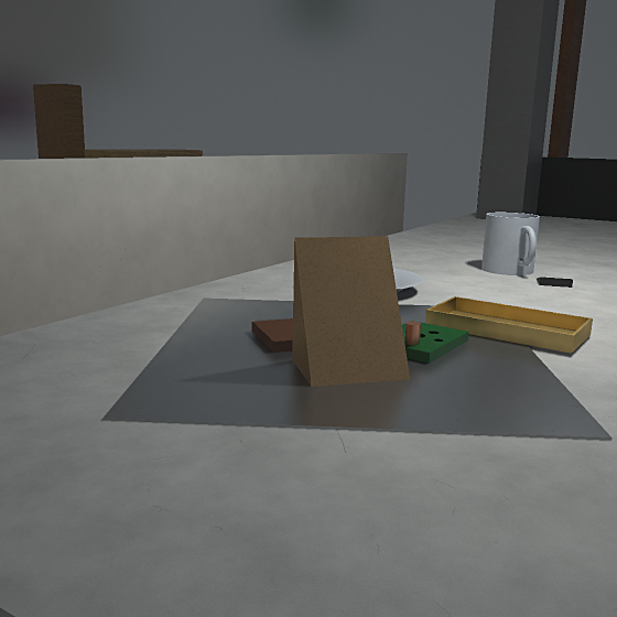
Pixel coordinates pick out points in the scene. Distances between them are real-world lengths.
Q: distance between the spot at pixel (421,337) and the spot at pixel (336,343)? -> approx. 127 millimeters
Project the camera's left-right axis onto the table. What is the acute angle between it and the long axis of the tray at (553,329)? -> approx. 34°
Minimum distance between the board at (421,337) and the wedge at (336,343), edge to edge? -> approx. 6 millimeters
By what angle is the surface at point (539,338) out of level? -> approx. 90°
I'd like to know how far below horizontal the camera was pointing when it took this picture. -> approx. 14°
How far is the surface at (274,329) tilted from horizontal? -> approx. 0°
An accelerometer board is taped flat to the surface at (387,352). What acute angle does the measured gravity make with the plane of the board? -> approx. 31°
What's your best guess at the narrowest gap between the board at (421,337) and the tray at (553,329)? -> approx. 23 millimeters
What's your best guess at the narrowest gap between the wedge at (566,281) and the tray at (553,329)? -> approx. 233 millimeters
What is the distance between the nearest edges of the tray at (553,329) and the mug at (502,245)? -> approx. 260 millimeters
